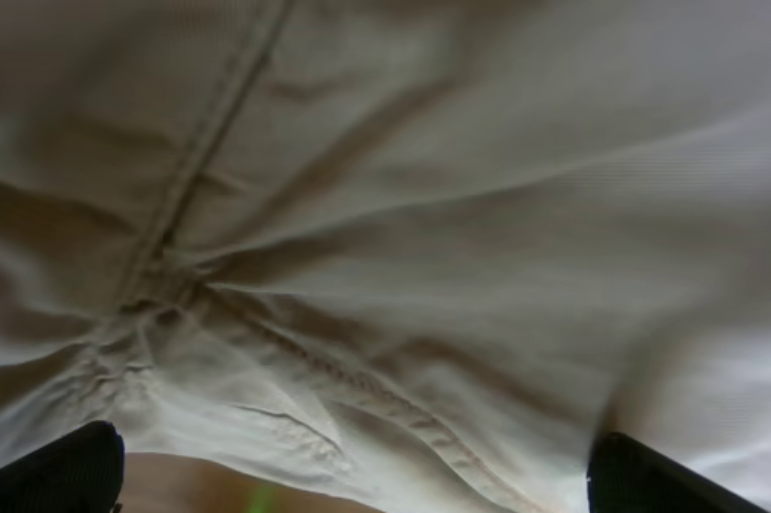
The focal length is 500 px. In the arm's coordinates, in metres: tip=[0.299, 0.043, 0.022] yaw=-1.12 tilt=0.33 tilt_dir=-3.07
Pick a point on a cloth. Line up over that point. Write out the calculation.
Cloth: at (380, 242)
Where the gripper would land: (370, 344)
Gap right in the image ≈ 0.001 m
Gap up in the image ≈ 0.028 m
Image right, in the arm's axes = (cos(yaw), sin(yaw)) = (cos(-1.12), sin(-1.12)) = (0.436, -0.900)
Image up, in the arm's axes = (-sin(yaw), cos(yaw)) = (0.900, 0.436)
Move = gap right × image right + gap up × image up = 0.001 × (0.436, -0.900) + 0.028 × (0.900, 0.436) = (0.026, 0.011) m
Target = tip + move = (0.299, 0.043) + (0.026, 0.011) = (0.325, 0.054) m
Length of the move = √(0.026² + 0.011²) = 0.028 m
Lined up before moving (within 0.02 m)? 0.028 ≥ 0.02, so no
